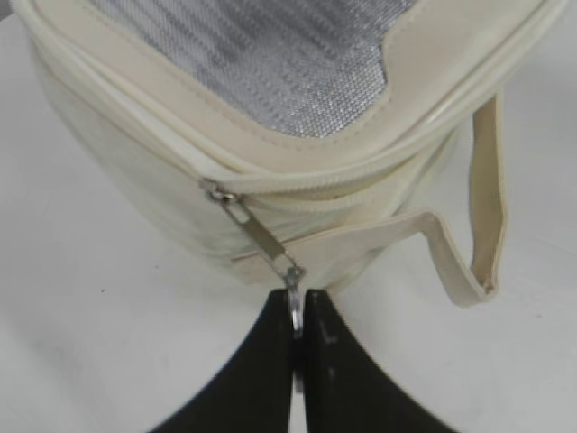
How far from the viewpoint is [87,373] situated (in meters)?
0.195

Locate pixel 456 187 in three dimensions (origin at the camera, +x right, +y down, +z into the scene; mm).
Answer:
(88, -8, 233)

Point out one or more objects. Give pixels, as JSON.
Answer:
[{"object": "zipper", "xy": [262, 236]}]

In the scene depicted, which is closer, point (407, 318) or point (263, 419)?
point (263, 419)

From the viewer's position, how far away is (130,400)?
187 mm

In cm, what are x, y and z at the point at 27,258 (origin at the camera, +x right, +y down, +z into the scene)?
(-13.2, 2.9, 22.7)

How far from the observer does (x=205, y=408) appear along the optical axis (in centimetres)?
6.8

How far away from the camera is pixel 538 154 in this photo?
238mm

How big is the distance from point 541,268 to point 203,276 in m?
0.157

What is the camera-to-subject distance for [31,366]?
0.198m

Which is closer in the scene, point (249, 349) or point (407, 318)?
point (249, 349)

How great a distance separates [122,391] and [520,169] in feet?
0.721

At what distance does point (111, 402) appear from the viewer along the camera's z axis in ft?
0.616

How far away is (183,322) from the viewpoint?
0.203 meters

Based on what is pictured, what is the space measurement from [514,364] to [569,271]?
0.174ft

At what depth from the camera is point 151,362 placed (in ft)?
0.640

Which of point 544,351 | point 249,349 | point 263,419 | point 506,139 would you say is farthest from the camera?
point 506,139

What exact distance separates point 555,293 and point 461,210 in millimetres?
55
